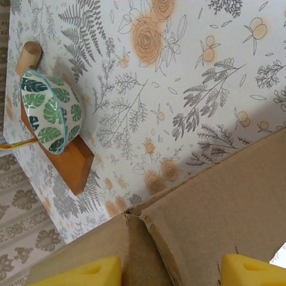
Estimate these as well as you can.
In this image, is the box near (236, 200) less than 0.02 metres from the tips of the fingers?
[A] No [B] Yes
A
